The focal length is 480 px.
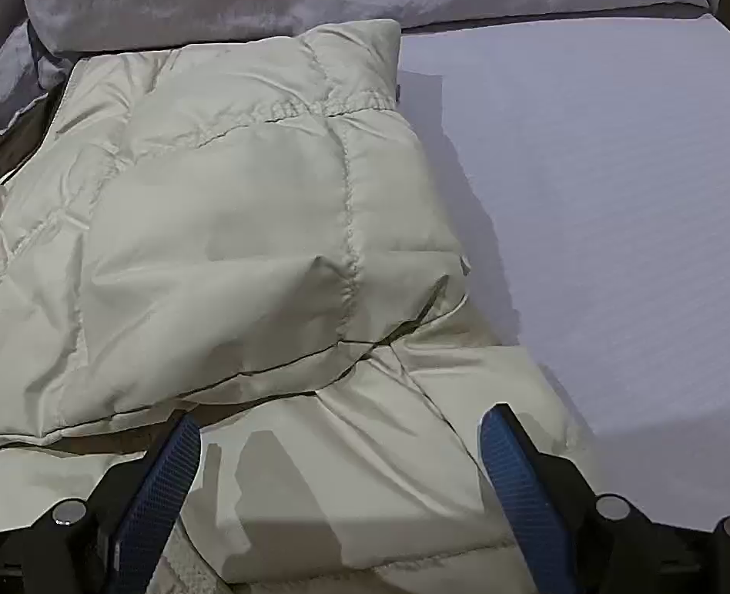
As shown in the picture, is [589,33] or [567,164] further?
[589,33]

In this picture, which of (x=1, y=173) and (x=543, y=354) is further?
(x=1, y=173)

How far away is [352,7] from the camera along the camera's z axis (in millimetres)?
252

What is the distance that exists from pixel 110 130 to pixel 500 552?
0.235 m

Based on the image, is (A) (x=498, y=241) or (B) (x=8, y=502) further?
(A) (x=498, y=241)

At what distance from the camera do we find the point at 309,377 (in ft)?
0.437

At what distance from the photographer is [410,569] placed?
0.110 metres

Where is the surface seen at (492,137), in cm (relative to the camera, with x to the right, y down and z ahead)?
(6.4, -7.9, 22.1)

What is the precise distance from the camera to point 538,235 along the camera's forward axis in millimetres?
194

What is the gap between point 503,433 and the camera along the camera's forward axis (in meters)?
0.103

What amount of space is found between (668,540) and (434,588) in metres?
0.064

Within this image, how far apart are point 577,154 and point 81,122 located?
0.958ft

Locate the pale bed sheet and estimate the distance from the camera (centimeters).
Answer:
(650, 222), 19.1 centimeters

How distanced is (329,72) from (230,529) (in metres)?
0.161

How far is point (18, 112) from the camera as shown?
0.907 feet

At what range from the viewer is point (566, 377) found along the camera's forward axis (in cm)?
16.6

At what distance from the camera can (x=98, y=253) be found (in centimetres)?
13.3

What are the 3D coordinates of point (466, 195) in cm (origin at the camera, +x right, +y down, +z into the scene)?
(4.6, -4.6, 20.7)
